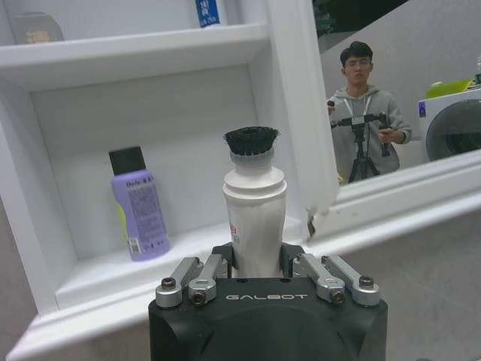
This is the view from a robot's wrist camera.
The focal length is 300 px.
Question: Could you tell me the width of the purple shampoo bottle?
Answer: 3.8 cm

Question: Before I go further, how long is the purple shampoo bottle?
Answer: 12.0 cm

